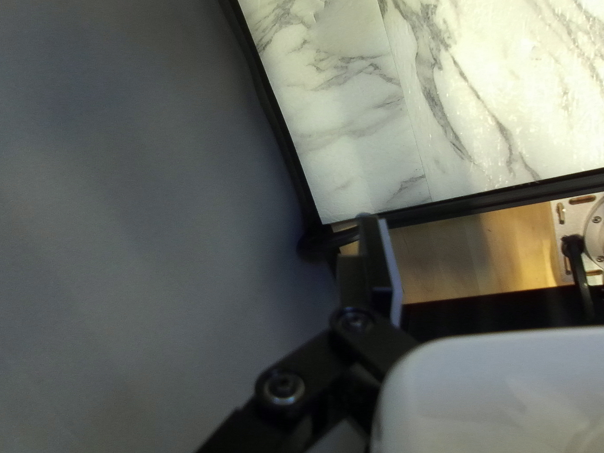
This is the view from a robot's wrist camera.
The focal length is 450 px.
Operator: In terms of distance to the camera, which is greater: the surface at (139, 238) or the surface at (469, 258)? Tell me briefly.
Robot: The surface at (469, 258), I'd say.
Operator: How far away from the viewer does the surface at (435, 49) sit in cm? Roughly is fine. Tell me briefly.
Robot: The surface at (435, 49) sits about 50 cm away.
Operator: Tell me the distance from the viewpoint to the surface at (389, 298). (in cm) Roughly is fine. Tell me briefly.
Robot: The camera is 11 cm from the surface at (389, 298).
